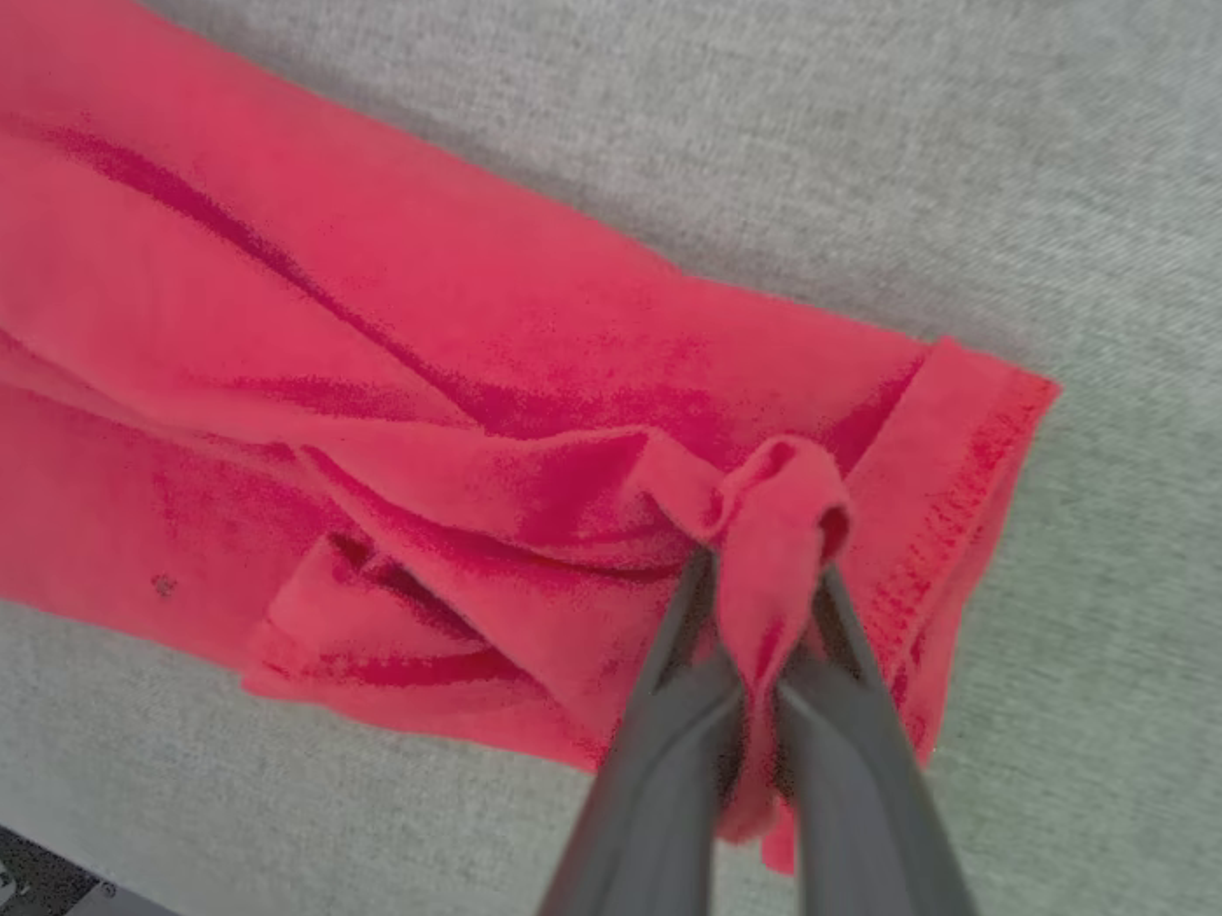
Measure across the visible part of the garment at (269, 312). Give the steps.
Actual size ≈ 10.2 cm
Opposite edges: (158, 638), (339, 109)
Size in pixels = √((339 - 158)² + (638 - 109)²) = 559 px
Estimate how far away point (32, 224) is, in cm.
13.5
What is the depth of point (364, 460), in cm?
12.8
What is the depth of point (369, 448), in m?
0.13
